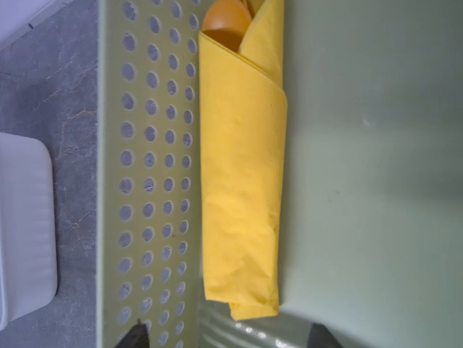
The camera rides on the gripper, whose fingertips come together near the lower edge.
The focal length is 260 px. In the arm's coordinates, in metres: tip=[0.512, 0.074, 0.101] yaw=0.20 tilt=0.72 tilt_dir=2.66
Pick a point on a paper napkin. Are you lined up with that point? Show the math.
Paper napkin: at (241, 179)
Where the gripper would land if lowered vertically: (297, 272)
Error right in the image ≈ -0.028 m
Error up in the image ≈ 0.056 m
Image right, in the arm's axes = (cos(yaw), sin(yaw)) = (cos(0.20), sin(0.20)) = (0.980, 0.199)
Image up, in the arm's axes = (-sin(yaw), cos(yaw)) = (-0.199, 0.980)
Move = error right × image right + error up × image up = -0.028 × (0.980, 0.199) + 0.056 × (-0.199, 0.980) = (-0.039, 0.049) m
Goal = tip + move = (0.512, 0.074) + (-0.039, 0.049) = (0.473, 0.123) m
Length of the move = √((-0.039)² + 0.049²) = 0.063 m
Lined up (within 0.02 m)? 0.063 ≥ 0.02, so no
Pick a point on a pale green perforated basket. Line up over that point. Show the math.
Pale green perforated basket: at (150, 172)
Where the gripper would land if lowered vertically: (297, 272)
Error right in the image ≈ -0.079 m
Error up in the image ≈ 0.061 m
Image right, in the arm's axes = (cos(yaw), sin(yaw)) = (cos(0.20), sin(0.20)) = (0.980, 0.199)
Image up, in the arm's axes = (-sin(yaw), cos(yaw)) = (-0.199, 0.980)
Move = error right × image right + error up × image up = -0.079 × (0.980, 0.199) + 0.061 × (-0.199, 0.980) = (-0.090, 0.044) m
Goal = tip + move = (0.512, 0.074) + (-0.090, 0.044) = (0.422, 0.118) m
Length of the move = √((-0.090)² + 0.044²) = 0.100 m
Lined up before the move (within 0.02 m)? 0.100 ≥ 0.02, so no
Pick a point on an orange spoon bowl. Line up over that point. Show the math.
Orange spoon bowl: at (223, 20)
Where the gripper would land if lowered vertically: (297, 272)
Error right in the image ≈ -0.039 m
Error up in the image ≈ 0.148 m
Image right, in the arm's axes = (cos(yaw), sin(yaw)) = (cos(0.20), sin(0.20)) = (0.980, 0.199)
Image up, in the arm's axes = (-sin(yaw), cos(yaw)) = (-0.199, 0.980)
Move = error right × image right + error up × image up = -0.039 × (0.980, 0.199) + 0.148 × (-0.199, 0.980) = (-0.068, 0.137) m
Goal = tip + move = (0.512, 0.074) + (-0.068, 0.137) = (0.444, 0.211) m
Length of the move = √((-0.068)² + 0.137²) = 0.153 m
Lined up before the move (within 0.02 m)? 0.153 ≥ 0.02, so no
